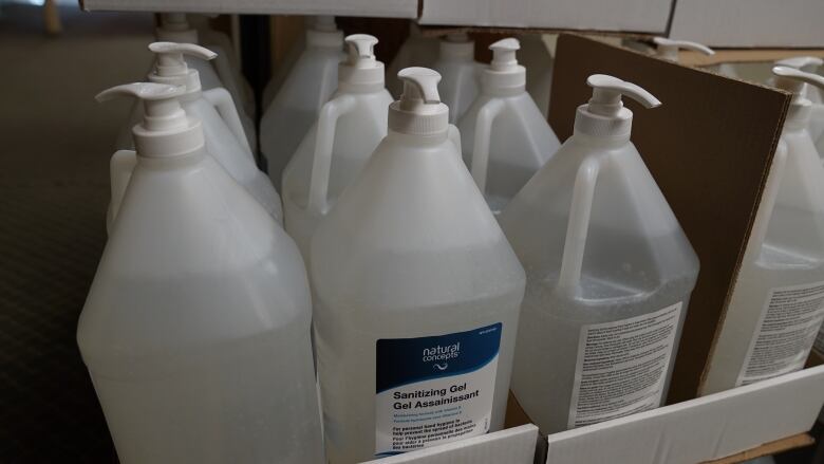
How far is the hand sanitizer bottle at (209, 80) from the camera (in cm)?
101.4
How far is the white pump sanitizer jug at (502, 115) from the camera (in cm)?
85.1
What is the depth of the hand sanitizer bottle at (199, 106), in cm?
75.0
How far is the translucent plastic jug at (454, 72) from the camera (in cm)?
99.6
